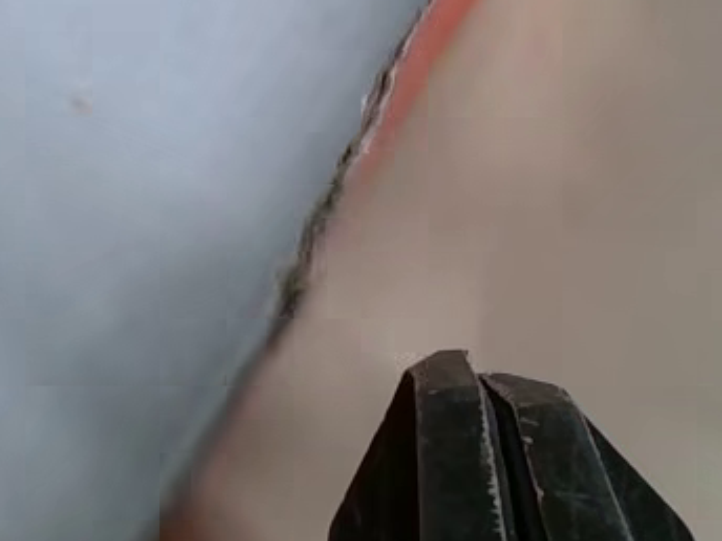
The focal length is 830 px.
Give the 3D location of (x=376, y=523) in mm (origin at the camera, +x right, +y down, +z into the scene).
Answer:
(1, 21, 68)

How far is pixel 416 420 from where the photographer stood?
77 mm

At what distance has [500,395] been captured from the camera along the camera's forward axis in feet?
0.272

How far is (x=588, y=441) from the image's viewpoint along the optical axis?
74mm

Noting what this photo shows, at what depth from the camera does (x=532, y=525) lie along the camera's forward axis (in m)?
0.066

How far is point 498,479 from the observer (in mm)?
69

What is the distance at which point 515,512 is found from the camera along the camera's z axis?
0.068 meters

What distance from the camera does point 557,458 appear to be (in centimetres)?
7.1

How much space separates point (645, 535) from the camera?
6.5 cm

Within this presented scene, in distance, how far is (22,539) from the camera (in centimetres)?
16.0
